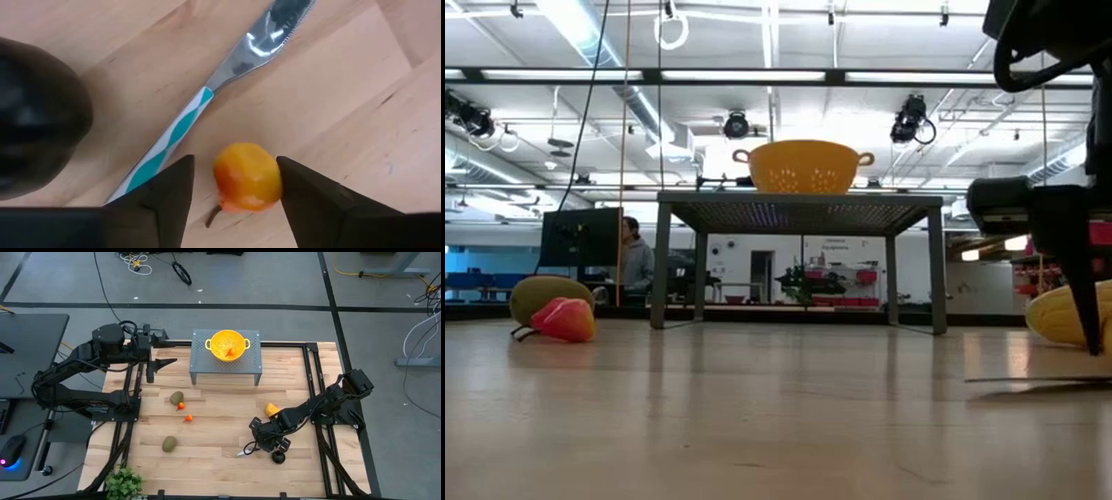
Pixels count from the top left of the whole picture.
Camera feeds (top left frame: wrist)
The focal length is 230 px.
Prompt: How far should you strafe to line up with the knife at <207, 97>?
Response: left: 1.6 centimeters

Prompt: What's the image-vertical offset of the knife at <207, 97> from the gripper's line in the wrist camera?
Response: up: 3.2 centimeters

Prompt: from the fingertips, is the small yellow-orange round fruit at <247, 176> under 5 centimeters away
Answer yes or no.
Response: yes

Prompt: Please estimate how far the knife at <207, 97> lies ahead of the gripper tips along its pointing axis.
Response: ~0.6 centimeters

